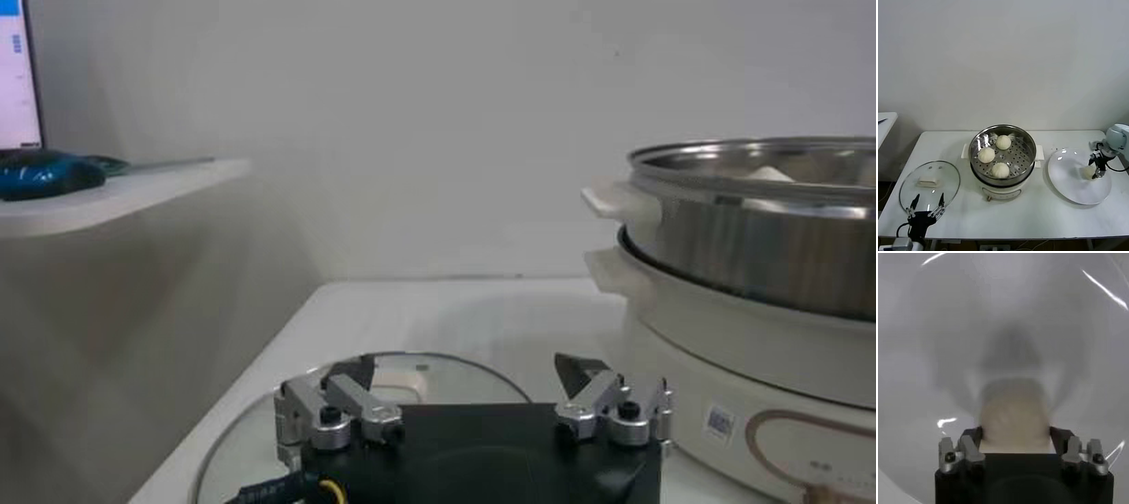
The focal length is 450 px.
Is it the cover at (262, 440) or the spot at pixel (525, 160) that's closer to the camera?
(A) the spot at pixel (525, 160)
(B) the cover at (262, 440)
(B) the cover at (262, 440)
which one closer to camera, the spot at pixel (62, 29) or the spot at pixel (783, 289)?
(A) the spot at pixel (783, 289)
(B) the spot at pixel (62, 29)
(A) the spot at pixel (783, 289)
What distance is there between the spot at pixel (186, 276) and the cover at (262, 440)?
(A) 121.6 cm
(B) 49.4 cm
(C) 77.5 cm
(B) 49.4 cm
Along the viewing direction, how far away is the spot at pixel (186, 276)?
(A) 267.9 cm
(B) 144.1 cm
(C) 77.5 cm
(C) 77.5 cm
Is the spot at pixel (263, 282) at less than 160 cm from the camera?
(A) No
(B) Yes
(B) Yes
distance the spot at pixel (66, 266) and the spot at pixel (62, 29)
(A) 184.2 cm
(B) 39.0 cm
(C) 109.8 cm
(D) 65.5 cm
(B) 39.0 cm
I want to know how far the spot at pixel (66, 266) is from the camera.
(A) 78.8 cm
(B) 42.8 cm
(A) 78.8 cm
